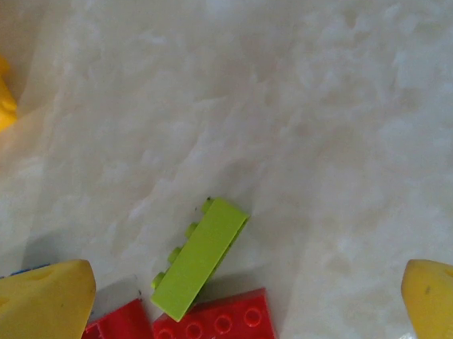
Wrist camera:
### Before I go further, how long is the lime brick seen at 201,258?
a) 3 cm
b) 4 cm
c) 10 cm
d) 6 cm
d)

### What's the actual width across the lime brick seen at 201,258? A rough figure will do.
2 cm

